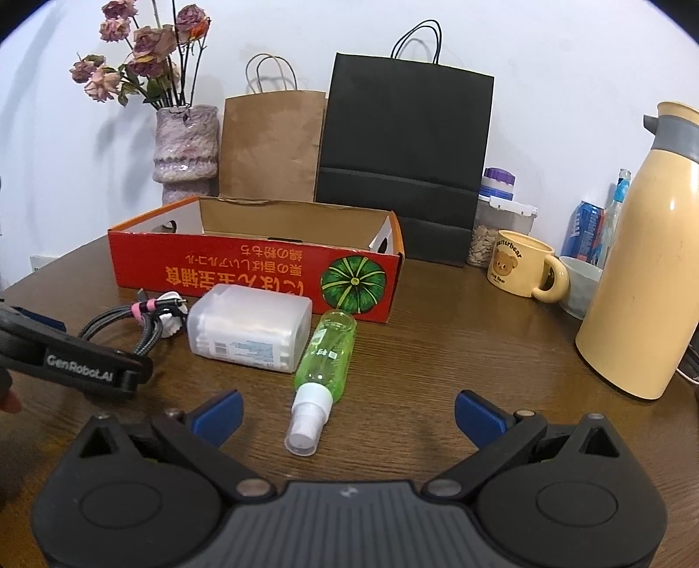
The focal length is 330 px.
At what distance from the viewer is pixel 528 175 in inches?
20.80

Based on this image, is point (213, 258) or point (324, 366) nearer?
point (324, 366)

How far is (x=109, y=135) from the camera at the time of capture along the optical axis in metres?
0.570

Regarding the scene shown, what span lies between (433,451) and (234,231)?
1.542ft

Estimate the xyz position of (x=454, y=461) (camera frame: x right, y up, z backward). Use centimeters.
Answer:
(6.3, -9.0, -17.9)

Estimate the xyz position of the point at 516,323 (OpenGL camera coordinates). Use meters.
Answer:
(0.198, -0.009, -0.353)

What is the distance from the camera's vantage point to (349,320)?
0.850ft

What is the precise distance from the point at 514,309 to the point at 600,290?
0.415 feet

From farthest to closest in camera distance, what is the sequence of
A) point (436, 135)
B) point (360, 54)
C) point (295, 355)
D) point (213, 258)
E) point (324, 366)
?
point (360, 54), point (436, 135), point (213, 258), point (295, 355), point (324, 366)

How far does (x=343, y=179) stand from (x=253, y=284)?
0.266 meters

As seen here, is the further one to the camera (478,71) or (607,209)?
(607,209)

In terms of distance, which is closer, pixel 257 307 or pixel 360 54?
pixel 257 307

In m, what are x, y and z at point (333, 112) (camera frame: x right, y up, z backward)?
(-0.028, 0.316, -0.433)

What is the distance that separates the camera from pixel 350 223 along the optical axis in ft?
1.617

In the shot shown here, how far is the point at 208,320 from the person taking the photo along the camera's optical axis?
0.219 meters

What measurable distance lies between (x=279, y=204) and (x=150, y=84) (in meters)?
0.386

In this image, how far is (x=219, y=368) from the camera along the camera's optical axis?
22.9 centimetres

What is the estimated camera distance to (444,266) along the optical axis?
50.6 cm

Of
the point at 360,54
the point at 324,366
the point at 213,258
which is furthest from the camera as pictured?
the point at 360,54

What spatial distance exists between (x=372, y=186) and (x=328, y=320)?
312 millimetres

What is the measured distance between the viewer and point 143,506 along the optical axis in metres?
0.042

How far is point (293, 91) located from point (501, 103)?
1.270 feet

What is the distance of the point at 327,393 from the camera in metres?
0.189
